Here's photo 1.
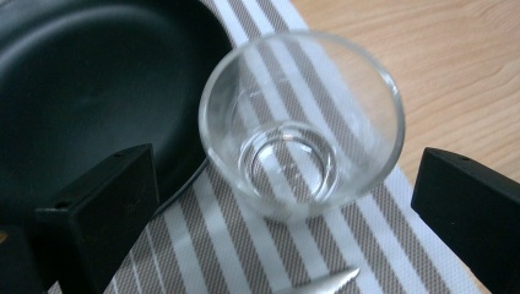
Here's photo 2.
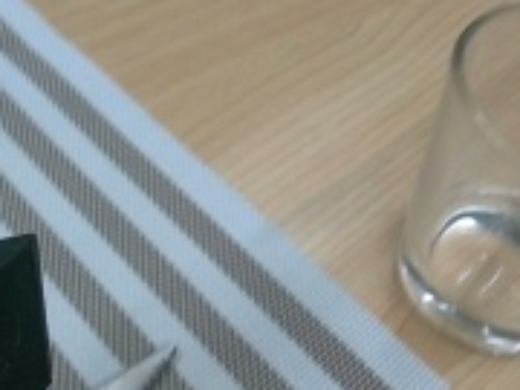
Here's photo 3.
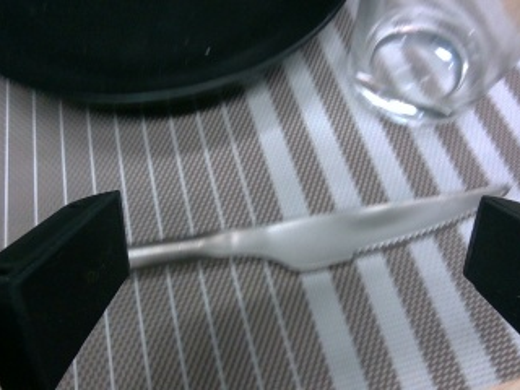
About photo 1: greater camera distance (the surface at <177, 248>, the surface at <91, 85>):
The surface at <91, 85>.
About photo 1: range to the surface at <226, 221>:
0.166 m.
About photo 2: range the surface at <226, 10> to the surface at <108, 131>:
0.096 m.
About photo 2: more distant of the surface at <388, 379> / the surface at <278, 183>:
The surface at <278, 183>.
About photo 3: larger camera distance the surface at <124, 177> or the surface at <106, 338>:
The surface at <124, 177>.
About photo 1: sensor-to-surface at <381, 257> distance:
0.155 m.
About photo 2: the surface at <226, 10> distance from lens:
0.310 m.
